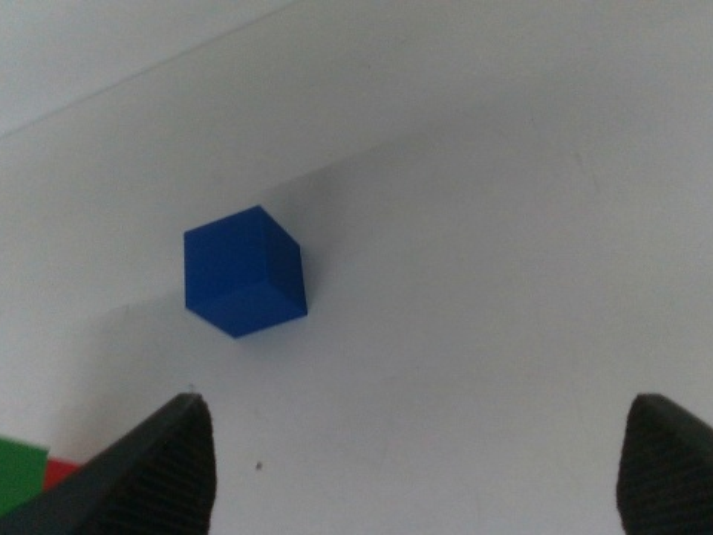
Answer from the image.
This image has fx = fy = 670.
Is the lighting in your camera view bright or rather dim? Rather dim, with soft shadows.
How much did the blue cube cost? I can't tell its price from the photo.
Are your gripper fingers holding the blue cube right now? No, they aren't holding it.
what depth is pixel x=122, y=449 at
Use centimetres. Pixel x=122, y=449 has a depth from the camera of 9.5 cm.
